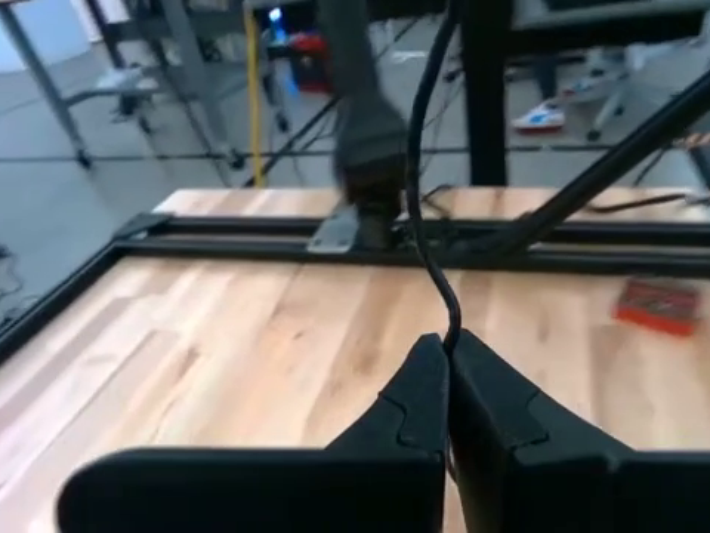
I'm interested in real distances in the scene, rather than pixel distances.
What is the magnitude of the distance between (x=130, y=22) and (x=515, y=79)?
94.71 inches

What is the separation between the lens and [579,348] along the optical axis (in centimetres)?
39.8

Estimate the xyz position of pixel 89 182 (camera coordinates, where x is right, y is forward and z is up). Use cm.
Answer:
(-155.3, 298.5, 49.3)

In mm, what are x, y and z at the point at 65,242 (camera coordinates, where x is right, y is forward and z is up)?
(-1370, 2425, 116)

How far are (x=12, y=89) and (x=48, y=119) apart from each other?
1151mm

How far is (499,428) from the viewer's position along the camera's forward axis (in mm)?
67

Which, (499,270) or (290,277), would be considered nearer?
(499,270)

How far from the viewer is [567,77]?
267.2cm

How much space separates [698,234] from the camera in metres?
0.455

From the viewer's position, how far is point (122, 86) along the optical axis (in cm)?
311.7

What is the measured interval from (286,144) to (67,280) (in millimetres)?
2453

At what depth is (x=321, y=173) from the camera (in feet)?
8.451

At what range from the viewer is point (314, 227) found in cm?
60.8

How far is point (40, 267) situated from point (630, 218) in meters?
2.461

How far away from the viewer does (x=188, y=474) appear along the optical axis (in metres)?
0.035

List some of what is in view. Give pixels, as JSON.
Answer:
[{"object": "cord", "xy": [451, 304]}]

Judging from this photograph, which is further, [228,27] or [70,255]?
[228,27]

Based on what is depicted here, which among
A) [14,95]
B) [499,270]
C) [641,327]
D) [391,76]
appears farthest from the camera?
[14,95]
